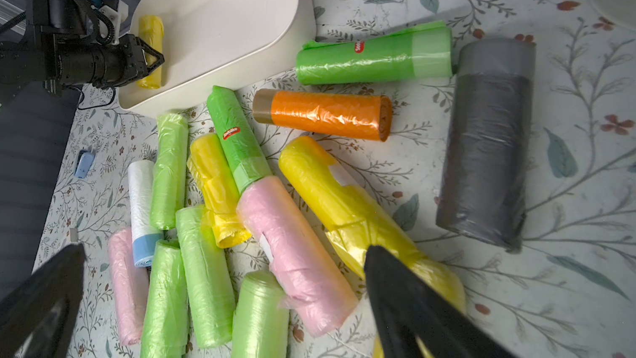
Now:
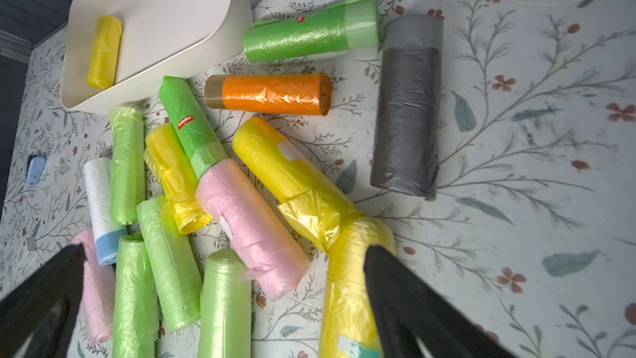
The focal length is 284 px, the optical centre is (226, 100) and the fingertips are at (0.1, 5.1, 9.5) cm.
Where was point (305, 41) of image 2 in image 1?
[364, 66]
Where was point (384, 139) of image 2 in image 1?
[456, 174]
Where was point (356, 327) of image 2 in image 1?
out of view
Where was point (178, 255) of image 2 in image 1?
[213, 268]
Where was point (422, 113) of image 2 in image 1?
[506, 150]
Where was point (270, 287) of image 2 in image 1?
[311, 320]
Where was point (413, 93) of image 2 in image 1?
[495, 126]
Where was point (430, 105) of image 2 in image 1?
[517, 142]
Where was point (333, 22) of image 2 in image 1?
[399, 50]
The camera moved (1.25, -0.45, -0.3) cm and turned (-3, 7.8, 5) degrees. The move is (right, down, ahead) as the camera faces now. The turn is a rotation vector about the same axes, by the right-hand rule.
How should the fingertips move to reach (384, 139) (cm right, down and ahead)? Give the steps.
Match in image 1: (456, 174)
Lens distortion: small
Without the rotation = (456, 174) rotated by (3, -7.8, -5) degrees = (400, 136)
Parallax in x = 400 - 384 = 16 px
Pixels from centre = 400 - 226 = 174 px
Depth = (focal length * move right - pixels from centre * move ahead) / parallax = (284 * 1.25 - 174 * (-0.3)) / 16 = (355 - (-52.2)) / 16 = 407.2 / 16 = 25.4 cm
Right of the camera: about 14.2 cm
Down from the camera: about 3.3 cm
From the fingertips = (right, down, depth) - fingertips = (14.2, 3.3, 25.4) - (0.1, 5.1, 9.5) = (14.1, -1.8, 15.9) cm
Is that point where the fingertips would close? no
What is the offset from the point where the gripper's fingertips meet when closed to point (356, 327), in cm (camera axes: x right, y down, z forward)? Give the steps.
Match in image 1: out of view, so can't triangulate
Depth: about 21.3 cm
Right of the camera: about 9.8 cm
Down from the camera: about 15.9 cm
From the fingertips = (right, down, depth) - fingertips = (9.8, 15.9, 21.3) - (0.1, 5.1, 9.5) = (9.7, 10.8, 11.8) cm
Is that point where the fingertips would close? no
